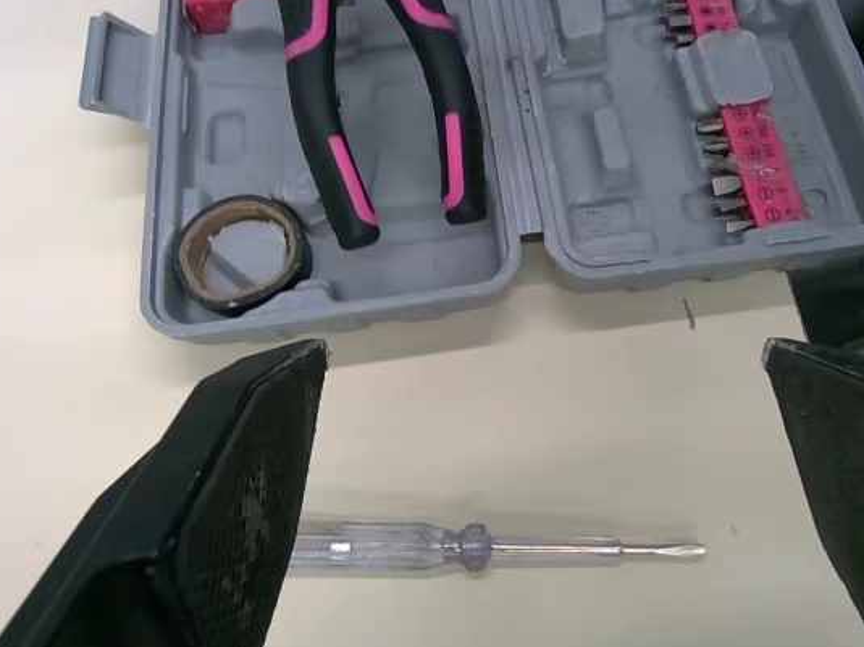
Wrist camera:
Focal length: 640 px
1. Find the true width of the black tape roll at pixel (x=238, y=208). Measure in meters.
I'd say 0.04m.
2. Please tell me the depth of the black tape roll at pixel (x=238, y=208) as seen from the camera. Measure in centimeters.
It's roughly 21cm from the lens.
